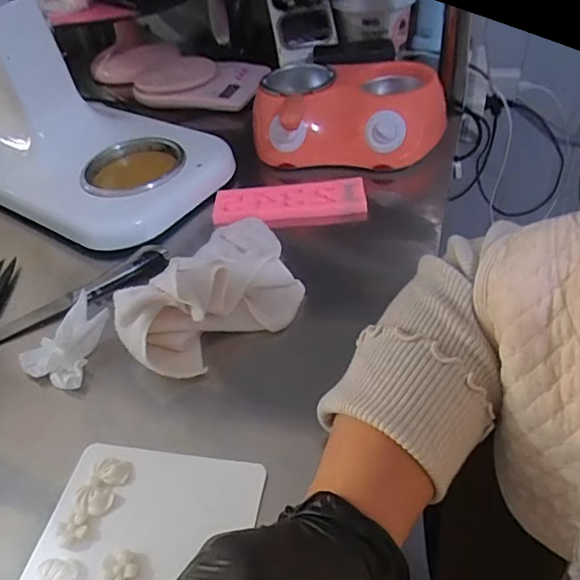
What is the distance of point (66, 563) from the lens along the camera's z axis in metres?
0.322

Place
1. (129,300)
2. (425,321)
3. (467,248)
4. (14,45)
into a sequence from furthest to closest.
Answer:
(14,45) > (129,300) > (467,248) > (425,321)

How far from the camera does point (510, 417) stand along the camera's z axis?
12.58 inches

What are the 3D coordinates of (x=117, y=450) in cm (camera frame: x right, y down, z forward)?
(-12.9, 12.0, 37.7)

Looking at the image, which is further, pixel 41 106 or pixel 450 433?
pixel 41 106

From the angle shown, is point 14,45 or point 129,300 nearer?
point 129,300

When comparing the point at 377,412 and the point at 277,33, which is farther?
the point at 277,33

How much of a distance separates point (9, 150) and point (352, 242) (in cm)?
46.5

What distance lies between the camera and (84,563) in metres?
0.326

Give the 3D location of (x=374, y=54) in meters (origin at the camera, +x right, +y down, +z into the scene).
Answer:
(0.133, -0.371, 0.797)

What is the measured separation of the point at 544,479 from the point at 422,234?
43.4 centimetres

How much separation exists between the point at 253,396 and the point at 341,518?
55.6 centimetres

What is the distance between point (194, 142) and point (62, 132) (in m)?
0.179

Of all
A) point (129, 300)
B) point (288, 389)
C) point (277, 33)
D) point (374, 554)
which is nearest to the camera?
point (374, 554)

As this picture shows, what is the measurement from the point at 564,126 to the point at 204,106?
0.609 m

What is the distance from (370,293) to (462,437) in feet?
1.652

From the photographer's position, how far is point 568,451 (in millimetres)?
301

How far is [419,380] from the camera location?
31.1cm

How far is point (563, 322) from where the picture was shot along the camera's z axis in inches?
11.57

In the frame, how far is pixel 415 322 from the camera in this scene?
33.7 centimetres

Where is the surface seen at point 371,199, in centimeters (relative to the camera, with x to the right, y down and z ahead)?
(10.3, -11.4, 63.5)

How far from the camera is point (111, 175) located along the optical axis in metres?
0.661

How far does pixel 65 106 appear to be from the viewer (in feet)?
2.164
